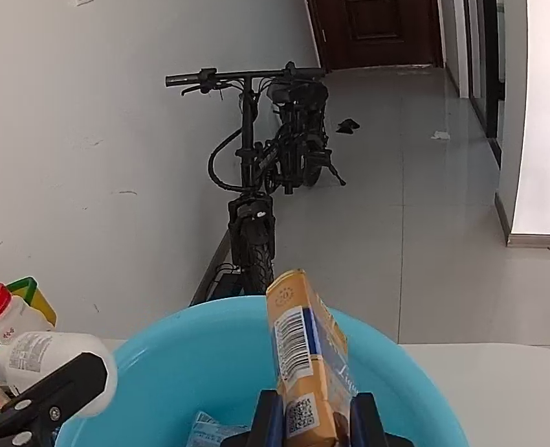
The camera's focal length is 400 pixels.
Q: Tell me the distance between the blue plastic basin at (404,379) and pixel (345,37).
(A) 13.0 feet
(B) 24.1 feet
A: (A)
Q: Distance from pixel (428,118) to pixel (416,21)?
(A) 2.7 feet
(B) 8.3 feet
(C) 4.7 feet
A: (C)
Q: closer one? the blue plastic basin at (404,379) / pixel (345,37)
(A) pixel (345,37)
(B) the blue plastic basin at (404,379)
A: (B)
Q: What depth does the camera see pixel (534,219) at?
(A) 4.4 feet
(B) 8.9 feet
(C) 1.1 feet
(D) 2.2 feet
A: (A)
